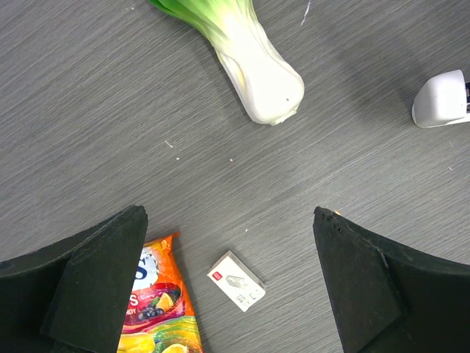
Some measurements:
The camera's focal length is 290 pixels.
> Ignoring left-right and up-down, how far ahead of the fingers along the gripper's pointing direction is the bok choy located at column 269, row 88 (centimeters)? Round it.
Something like 12 centimeters.
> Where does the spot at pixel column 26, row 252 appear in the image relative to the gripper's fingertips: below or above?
The spot at pixel column 26, row 252 appears below the gripper's fingertips in the image.
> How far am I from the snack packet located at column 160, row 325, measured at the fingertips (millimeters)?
Roughly 199 millimeters.
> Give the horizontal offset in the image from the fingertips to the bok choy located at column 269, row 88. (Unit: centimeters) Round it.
About 3 centimeters right, I think.
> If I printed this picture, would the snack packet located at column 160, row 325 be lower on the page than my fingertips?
Yes.
